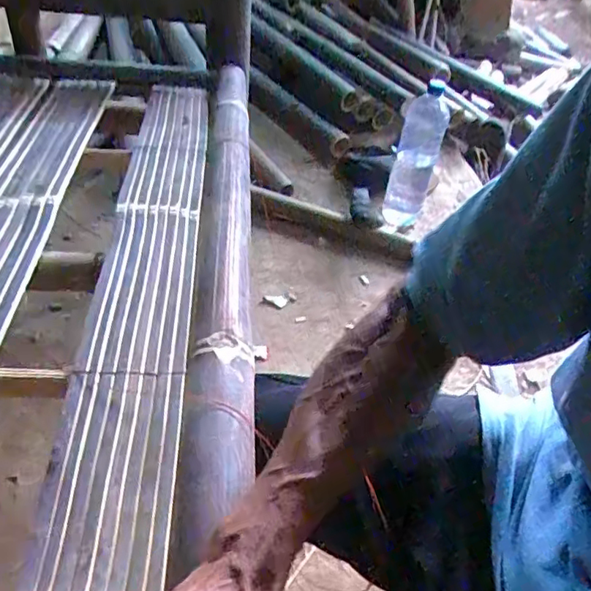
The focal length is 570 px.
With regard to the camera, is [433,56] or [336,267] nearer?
[336,267]

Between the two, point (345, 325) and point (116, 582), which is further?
point (345, 325)

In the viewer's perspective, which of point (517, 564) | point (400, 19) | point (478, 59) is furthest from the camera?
point (478, 59)

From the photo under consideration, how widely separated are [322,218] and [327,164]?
0.248 meters

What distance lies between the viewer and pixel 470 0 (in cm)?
227.0

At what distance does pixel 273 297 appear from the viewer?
108.1 cm

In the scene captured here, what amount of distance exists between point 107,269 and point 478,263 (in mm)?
384

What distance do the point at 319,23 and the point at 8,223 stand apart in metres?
1.495

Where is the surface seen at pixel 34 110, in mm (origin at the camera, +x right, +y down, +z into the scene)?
(-368, -261, 804)

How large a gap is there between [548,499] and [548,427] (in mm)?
66

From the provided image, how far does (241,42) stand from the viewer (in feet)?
3.595

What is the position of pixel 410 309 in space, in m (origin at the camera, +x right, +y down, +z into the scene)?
(0.080, 0.009, 0.395)

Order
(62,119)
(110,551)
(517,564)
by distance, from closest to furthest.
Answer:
(110,551) → (517,564) → (62,119)

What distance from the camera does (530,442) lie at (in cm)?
50.4

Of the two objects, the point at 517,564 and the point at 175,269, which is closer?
the point at 517,564

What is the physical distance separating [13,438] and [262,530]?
0.617 m

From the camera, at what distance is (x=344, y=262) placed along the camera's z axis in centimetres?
117.9

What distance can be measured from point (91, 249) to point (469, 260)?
1.039 metres

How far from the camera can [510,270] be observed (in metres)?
0.370

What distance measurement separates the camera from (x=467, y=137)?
5.194ft

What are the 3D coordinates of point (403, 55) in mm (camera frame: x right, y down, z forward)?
(396, -880, 2100)

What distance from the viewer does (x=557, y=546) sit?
1.432 ft

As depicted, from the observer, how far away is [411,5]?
2.099 metres
